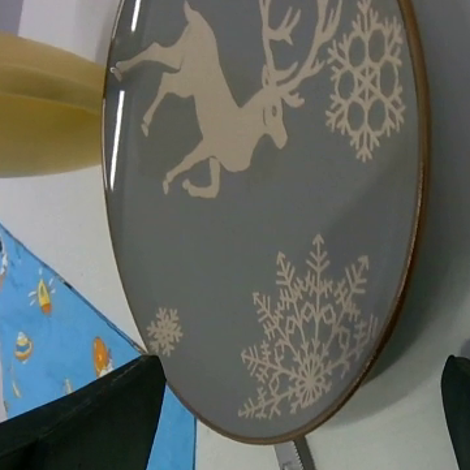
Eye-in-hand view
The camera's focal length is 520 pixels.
**Question:** With the camera held level facing south, which way from centre lies the cloth located at [57, 343], west or east?
**Answer:** east

**Question:** Is the gripper's right side, from the camera's view, the side facing the mug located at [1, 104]?
**Answer:** no

